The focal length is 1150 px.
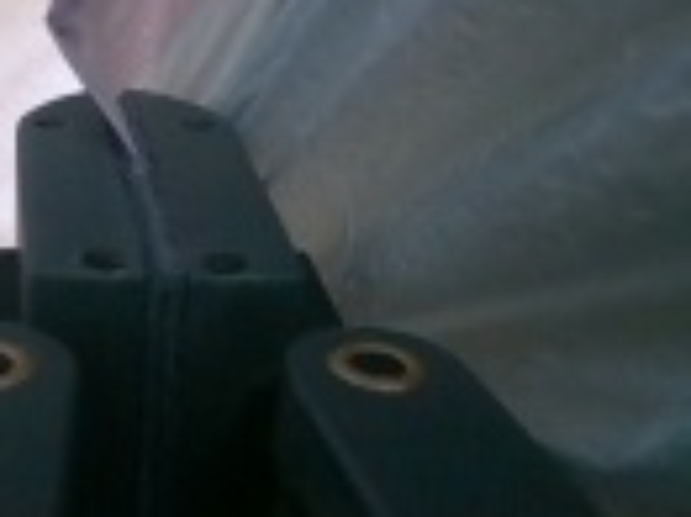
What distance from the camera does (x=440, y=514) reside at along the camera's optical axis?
0.068 m

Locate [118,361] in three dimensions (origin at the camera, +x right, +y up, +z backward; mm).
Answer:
(-18, -8, -88)

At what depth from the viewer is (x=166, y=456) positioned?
0.091 meters

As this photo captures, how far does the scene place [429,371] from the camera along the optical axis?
0.084 metres

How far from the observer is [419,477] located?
0.071 meters

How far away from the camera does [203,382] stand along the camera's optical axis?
0.090m

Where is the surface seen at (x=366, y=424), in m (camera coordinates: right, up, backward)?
(0.001, -0.011, -0.076)

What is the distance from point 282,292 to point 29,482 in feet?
0.100

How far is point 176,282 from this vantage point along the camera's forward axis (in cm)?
8.8

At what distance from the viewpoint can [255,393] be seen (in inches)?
3.60

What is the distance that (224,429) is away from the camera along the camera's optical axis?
92mm

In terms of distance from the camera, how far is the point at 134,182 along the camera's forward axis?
0.106 m

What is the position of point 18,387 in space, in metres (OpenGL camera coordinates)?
(-0.022, -0.009, -0.075)
